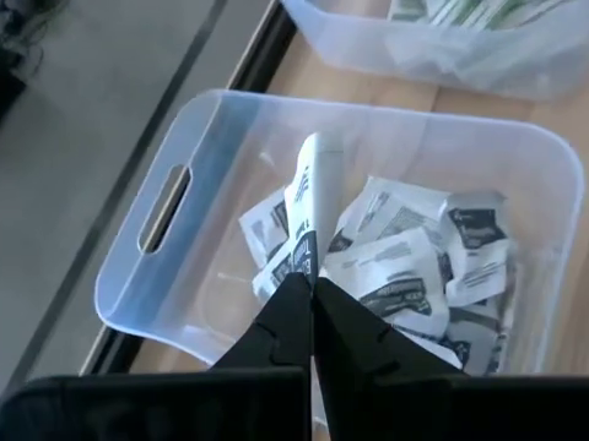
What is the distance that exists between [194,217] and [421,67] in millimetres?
179

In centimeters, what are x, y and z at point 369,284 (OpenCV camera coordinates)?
(3.5, 3.0, 18.8)

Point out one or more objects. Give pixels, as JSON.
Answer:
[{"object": "square packet", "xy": [304, 210]}]

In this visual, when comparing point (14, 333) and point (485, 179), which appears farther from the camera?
point (14, 333)

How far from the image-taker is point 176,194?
235mm

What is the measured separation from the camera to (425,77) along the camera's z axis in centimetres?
26.5

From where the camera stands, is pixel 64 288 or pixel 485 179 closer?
pixel 485 179

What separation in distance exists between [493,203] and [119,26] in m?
2.22

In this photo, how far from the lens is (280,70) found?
1.042 ft

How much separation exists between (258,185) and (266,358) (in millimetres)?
228

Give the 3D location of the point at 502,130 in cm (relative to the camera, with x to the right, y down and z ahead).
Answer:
(8.2, -3.6, 16.0)

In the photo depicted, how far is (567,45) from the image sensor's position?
22.7 cm

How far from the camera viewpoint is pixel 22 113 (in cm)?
199.1

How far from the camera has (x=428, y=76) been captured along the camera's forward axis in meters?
0.26

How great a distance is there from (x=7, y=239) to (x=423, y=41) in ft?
6.50

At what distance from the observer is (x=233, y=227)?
279 millimetres

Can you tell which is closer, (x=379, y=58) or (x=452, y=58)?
(x=452, y=58)

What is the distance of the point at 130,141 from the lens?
5.285ft
